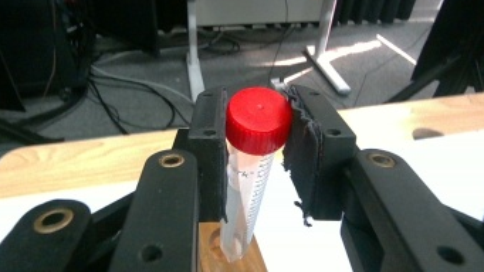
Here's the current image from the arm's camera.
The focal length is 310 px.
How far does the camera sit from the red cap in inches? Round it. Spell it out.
Three inches.

